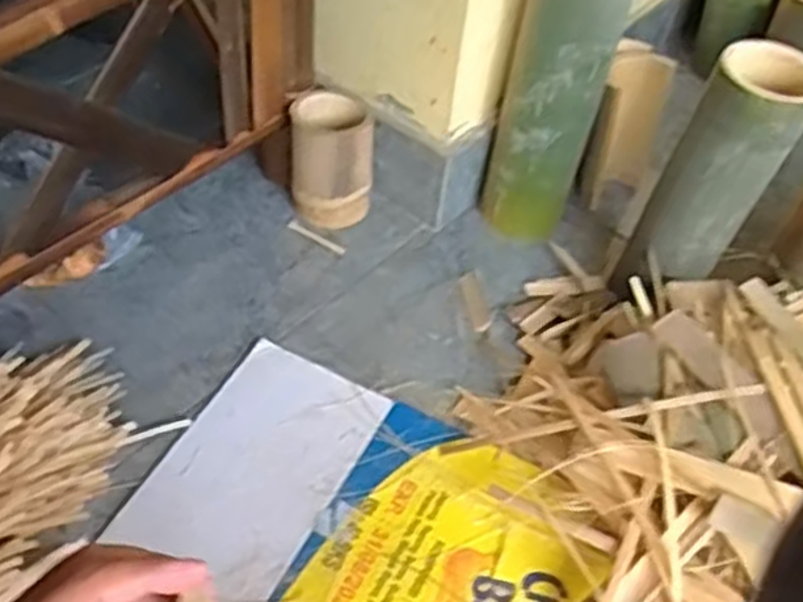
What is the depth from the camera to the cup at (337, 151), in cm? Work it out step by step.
Edge pixels: (332, 91), (332, 230)
Real size across the line of sight: about 14.9 cm
Size in the image = 230 - 91 = 139 px
Focal length: about 870 px
Depth = focal length * real size / size in the image = 870 * 14.9 / 139 = 93.3 cm
